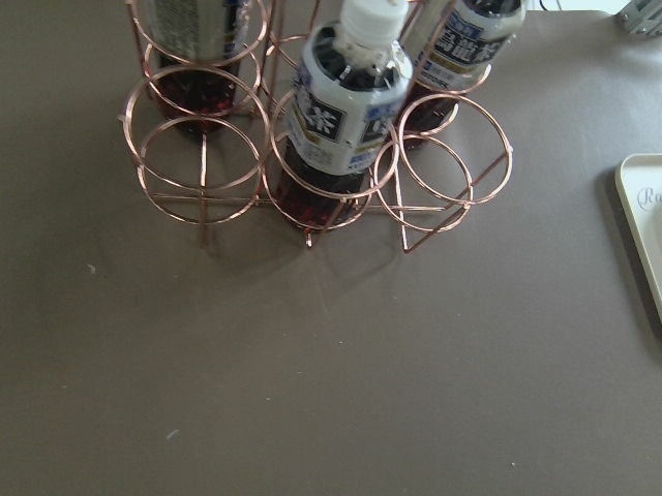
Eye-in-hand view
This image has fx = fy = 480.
Out of the surface at (568, 433) and the surface at (82, 228), closest to the camera is the surface at (82, 228).
In this image, the depth of the surface at (279, 327) is roughly thirty-seven centimetres.
Looking at the surface at (614, 157) and the surface at (21, 451), the one further back is the surface at (614, 157).
Measured from the camera, the surface at (598, 200) is forty-nine centimetres away.
From the viewpoint of this photo, the surface at (471, 156) is forty-six centimetres away.
